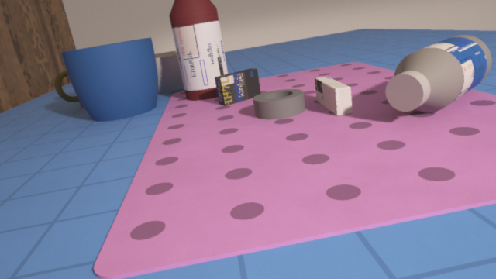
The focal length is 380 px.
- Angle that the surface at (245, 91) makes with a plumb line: 0 degrees
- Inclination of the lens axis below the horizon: 18 degrees
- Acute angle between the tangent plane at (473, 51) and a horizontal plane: 54 degrees
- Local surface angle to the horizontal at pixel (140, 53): 89 degrees
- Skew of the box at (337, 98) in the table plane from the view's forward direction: 2 degrees
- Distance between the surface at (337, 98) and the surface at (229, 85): 166mm
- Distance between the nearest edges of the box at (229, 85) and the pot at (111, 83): 99mm
